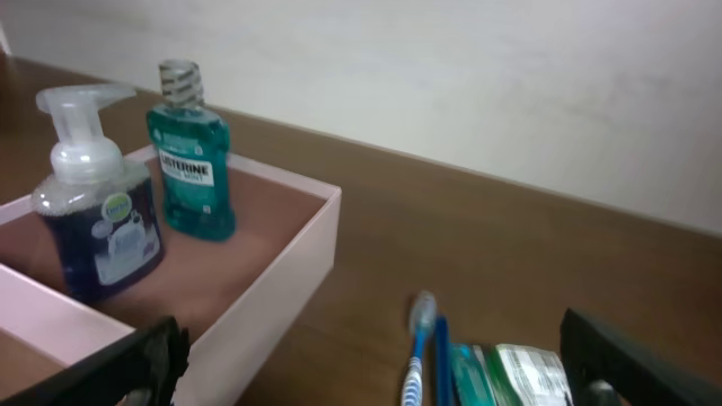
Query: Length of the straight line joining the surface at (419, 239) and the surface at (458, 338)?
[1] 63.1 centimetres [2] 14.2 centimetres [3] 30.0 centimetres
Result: [2] 14.2 centimetres
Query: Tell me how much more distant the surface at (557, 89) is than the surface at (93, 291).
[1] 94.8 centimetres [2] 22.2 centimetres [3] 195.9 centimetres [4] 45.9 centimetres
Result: [2] 22.2 centimetres
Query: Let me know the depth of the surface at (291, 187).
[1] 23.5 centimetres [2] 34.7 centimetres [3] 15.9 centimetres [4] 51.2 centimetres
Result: [2] 34.7 centimetres
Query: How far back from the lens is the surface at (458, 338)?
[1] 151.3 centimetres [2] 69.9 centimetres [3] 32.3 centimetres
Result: [3] 32.3 centimetres
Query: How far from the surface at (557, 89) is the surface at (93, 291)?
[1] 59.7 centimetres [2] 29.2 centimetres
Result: [1] 59.7 centimetres
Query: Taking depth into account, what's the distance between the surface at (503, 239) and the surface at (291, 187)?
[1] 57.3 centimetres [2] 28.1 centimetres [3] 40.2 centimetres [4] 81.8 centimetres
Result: [2] 28.1 centimetres
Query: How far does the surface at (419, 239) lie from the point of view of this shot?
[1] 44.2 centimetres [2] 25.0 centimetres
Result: [1] 44.2 centimetres
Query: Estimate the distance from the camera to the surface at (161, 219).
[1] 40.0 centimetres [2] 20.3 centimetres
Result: [1] 40.0 centimetres
